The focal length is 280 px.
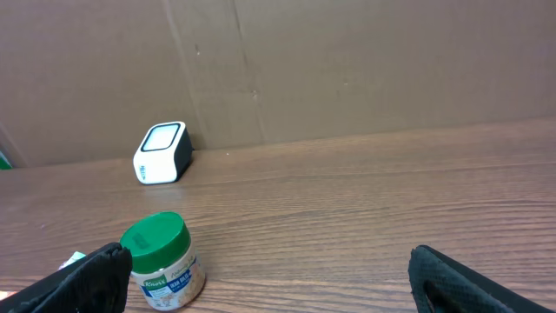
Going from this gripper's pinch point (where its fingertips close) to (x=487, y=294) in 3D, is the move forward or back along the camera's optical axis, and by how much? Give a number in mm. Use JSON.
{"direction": "back", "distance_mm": 31}

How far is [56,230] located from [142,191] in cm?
14.9

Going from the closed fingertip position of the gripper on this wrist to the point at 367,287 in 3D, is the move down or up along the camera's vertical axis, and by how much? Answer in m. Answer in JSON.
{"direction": "down", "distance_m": 0.098}

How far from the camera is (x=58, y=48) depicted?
2.140 ft

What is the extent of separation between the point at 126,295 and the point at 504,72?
2.186 ft

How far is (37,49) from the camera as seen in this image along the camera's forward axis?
666mm

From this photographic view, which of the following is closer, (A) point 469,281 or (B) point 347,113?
(A) point 469,281

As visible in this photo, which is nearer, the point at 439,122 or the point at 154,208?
the point at 154,208

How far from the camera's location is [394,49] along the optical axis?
1.736 feet

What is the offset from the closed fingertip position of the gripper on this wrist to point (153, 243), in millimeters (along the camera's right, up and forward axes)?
(-118, -51, 178)

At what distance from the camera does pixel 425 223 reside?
34.6 centimetres

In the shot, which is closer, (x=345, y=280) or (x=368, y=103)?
(x=345, y=280)

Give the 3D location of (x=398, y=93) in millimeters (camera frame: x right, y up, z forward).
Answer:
(247, 124, 565)

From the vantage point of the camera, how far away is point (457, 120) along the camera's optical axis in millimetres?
570

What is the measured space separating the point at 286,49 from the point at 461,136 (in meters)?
0.38

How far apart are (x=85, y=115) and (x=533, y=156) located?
94.5cm

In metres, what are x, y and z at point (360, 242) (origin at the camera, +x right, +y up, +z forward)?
(0.103, -0.104, 0.338)

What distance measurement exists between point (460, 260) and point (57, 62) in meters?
0.88

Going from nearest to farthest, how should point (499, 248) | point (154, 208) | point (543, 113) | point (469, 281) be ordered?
point (469, 281), point (499, 248), point (154, 208), point (543, 113)

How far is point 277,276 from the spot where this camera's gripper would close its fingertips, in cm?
24.2

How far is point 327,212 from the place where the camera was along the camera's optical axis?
0.40 m

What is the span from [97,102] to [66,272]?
76.0cm

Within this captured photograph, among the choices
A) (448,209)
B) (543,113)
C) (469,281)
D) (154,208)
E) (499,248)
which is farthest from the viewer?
(543,113)

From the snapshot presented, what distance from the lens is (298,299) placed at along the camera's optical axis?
285 millimetres

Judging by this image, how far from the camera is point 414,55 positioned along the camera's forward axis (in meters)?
0.53

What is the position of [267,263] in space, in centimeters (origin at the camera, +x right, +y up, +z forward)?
(-1.0, -12.9, 33.5)

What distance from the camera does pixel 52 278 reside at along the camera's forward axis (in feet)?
0.22
